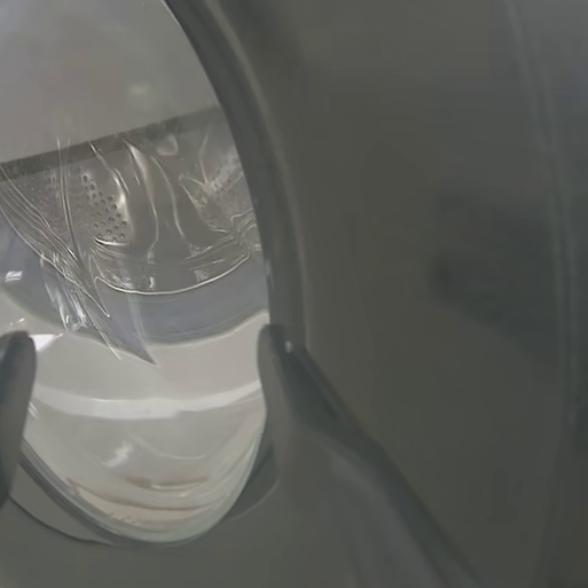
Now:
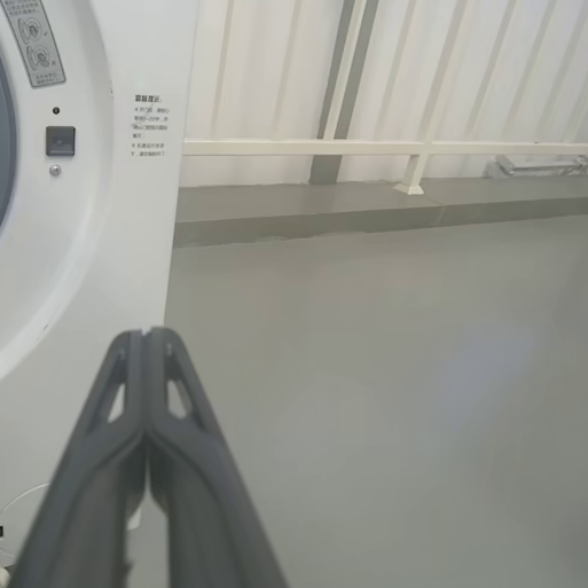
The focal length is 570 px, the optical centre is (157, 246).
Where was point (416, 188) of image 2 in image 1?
out of view
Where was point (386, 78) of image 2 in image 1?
out of view
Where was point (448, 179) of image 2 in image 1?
out of view
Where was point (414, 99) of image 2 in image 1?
out of view
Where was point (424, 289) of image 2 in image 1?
out of view
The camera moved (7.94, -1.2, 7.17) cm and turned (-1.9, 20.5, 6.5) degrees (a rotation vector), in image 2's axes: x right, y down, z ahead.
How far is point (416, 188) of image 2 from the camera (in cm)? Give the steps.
Same point in image 1: out of view, so can't triangulate
Depth ≈ 164.2 cm
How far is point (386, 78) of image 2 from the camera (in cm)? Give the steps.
Same point in image 1: out of view, so can't triangulate
Depth ≈ 151.3 cm
